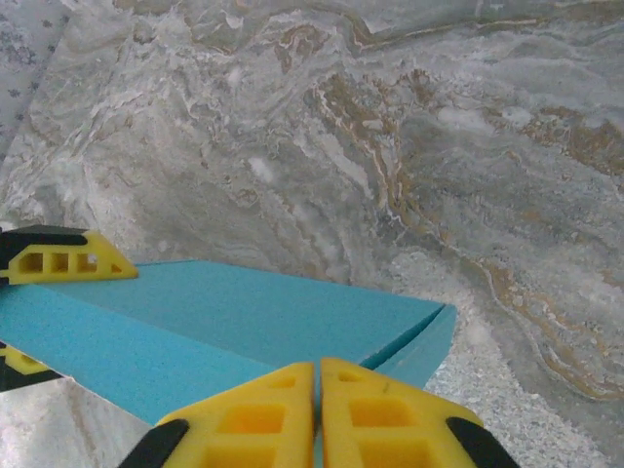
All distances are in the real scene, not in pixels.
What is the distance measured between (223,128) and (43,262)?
199mm

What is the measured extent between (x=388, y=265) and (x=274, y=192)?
0.111m

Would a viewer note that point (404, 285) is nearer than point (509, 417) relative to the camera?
No

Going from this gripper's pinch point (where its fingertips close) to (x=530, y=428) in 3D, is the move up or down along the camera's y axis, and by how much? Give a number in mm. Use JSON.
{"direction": "down", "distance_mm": 63}

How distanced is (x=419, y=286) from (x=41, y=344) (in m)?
0.195

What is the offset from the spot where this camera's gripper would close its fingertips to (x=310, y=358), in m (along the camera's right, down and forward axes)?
(-0.002, 0.003, 0.024)

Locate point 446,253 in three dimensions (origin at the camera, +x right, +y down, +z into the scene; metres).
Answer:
(0.081, 0.012, 0.232)

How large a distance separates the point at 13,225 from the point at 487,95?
533 millimetres

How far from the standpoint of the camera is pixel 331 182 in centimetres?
28.1

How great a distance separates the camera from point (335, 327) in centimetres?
14.6

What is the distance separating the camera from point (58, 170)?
45.1 centimetres

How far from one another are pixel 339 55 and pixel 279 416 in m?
0.302

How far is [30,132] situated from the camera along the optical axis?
0.508m

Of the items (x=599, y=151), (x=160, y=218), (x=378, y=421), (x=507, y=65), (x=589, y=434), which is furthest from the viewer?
(x=160, y=218)

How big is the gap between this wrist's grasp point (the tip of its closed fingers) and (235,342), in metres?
0.042

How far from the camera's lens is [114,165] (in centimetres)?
40.5

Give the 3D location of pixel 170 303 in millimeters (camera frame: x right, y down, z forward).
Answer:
(-63, 31, 168)

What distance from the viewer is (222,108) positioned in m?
0.354

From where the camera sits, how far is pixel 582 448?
0.590 ft

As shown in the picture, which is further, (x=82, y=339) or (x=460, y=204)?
(x=460, y=204)

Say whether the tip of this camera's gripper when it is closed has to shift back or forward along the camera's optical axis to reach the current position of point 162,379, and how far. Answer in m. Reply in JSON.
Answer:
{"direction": "forward", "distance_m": 0.030}

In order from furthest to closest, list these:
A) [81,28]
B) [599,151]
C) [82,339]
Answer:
[81,28] > [599,151] > [82,339]

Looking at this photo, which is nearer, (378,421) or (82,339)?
(378,421)

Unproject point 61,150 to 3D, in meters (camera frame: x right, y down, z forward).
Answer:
(-0.306, -0.102, 0.459)

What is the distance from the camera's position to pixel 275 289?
0.204 meters

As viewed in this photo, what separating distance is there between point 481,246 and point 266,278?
129mm

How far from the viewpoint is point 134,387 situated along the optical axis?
12.7cm
